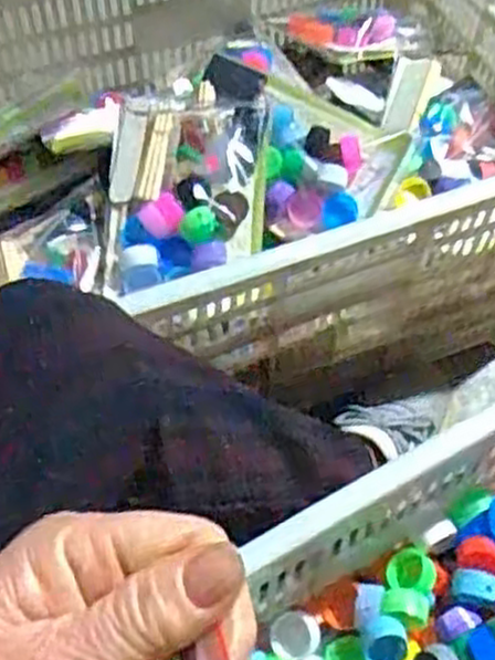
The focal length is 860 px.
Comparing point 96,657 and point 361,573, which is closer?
point 96,657

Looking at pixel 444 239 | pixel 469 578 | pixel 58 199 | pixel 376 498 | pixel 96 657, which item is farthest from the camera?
pixel 58 199

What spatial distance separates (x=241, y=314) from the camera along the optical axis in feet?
2.219

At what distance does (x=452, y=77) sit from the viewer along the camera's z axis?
0.842 meters

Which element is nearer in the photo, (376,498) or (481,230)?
(376,498)

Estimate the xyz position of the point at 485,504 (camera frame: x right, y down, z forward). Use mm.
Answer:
(174, 126, 638)

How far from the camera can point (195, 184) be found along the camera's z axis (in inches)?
28.86

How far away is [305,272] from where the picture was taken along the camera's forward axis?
2.169 feet

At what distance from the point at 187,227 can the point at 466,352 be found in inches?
14.58

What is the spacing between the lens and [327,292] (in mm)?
703

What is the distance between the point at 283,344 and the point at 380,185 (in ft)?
0.568

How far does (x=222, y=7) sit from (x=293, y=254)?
39.5 centimetres

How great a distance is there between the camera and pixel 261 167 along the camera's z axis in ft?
2.451

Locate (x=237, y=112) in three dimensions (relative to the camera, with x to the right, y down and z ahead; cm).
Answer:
(-1.0, -19.7, 75.8)

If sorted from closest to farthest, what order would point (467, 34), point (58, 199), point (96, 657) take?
point (96, 657) → point (58, 199) → point (467, 34)

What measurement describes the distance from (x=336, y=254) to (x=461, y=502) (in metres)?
0.200

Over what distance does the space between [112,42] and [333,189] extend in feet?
0.968

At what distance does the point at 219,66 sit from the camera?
79.3 cm

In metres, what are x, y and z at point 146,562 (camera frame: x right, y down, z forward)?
(-0.028, 0.063, 0.242)

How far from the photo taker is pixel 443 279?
2.541 ft

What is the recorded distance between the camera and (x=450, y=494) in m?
0.615

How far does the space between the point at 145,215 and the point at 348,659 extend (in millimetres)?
377

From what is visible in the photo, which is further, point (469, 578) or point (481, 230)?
point (481, 230)
